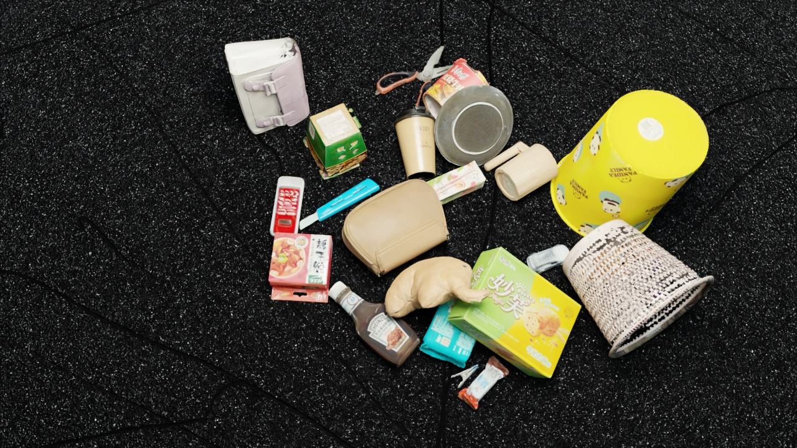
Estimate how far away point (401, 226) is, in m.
1.087
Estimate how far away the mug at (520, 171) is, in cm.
121.4
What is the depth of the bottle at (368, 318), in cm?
108.9
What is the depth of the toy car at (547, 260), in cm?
115.9
